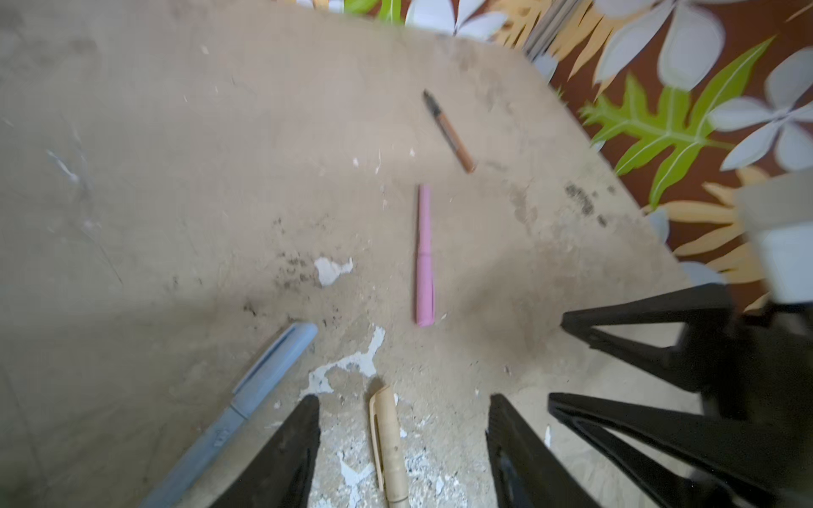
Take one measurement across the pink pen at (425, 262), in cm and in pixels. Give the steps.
Physical size: about 13.3 cm
Edges: (425, 185), (425, 326)
Size in the image = 326 - 185 = 141 px
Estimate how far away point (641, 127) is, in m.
0.526
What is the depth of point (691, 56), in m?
0.455
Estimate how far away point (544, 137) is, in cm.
46.1
